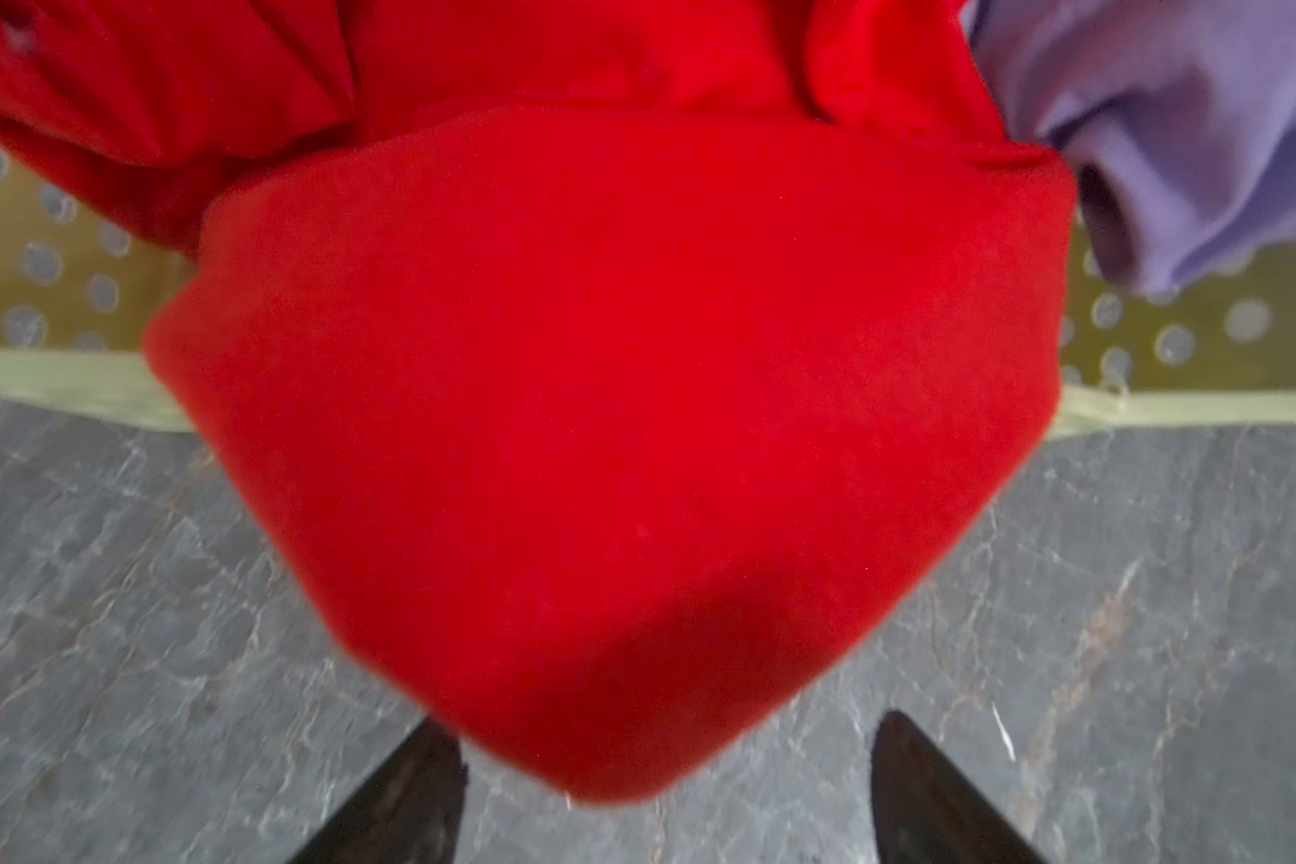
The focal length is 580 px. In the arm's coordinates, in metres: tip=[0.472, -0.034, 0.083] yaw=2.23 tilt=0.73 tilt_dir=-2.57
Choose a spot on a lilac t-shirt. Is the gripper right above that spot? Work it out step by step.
Lilac t-shirt: pixel (1216, 91)
Where the gripper would land: (646, 663)
Error right in the picture: about 0.089 m
Error up in the picture: about 0.095 m
Picture right, in the arm's axes = (cos(yaw), sin(yaw)) = (cos(2.23), sin(2.23)) = (-0.612, 0.790)
Picture up, in the arm's axes = (-sin(yaw), cos(yaw)) = (-0.790, -0.612)
Move = error right * picture right + error up * picture up = 0.089 * (-0.612, 0.790) + 0.095 * (-0.790, -0.612) = (-0.130, 0.012) m
New position = tip + move = (0.472, -0.034) + (-0.130, 0.012) = (0.342, -0.022) m
Distance to move = sqrt((-0.130)^2 + 0.012^2) = 0.131 m
Lined up (within 0.02 m)? 0.131 >= 0.02, so no
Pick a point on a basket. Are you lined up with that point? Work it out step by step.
Basket: pixel (1200, 405)
Where the gripper would land: (646, 663)
Error right in the picture: about 0.100 m
Error up in the picture: about 0.052 m
Picture right, in the arm's axes = (cos(yaw), sin(yaw)) = (cos(2.23), sin(2.23)) = (-0.612, 0.790)
Picture up, in the arm's axes = (-sin(yaw), cos(yaw)) = (-0.790, -0.612)
Move = error right * picture right + error up * picture up = 0.100 * (-0.612, 0.790) + 0.052 * (-0.790, -0.612) = (-0.102, 0.047) m
New position = tip + move = (0.472, -0.034) + (-0.102, 0.047) = (0.370, 0.013) m
Distance to move = sqrt((-0.102)^2 + 0.047^2) = 0.112 m
Lined up (within 0.02 m)? 0.112 >= 0.02, so no
